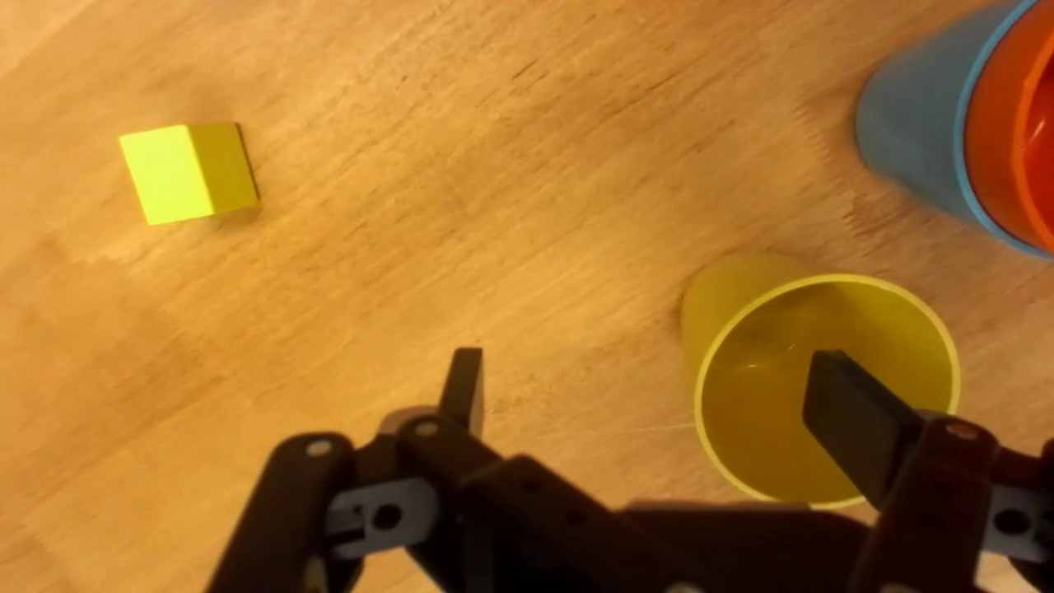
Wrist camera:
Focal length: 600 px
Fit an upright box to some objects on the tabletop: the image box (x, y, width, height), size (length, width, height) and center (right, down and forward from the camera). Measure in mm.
- yellow cube: [119, 124, 139, 101], [34, 34, 29], [-131, -50, 243] mm

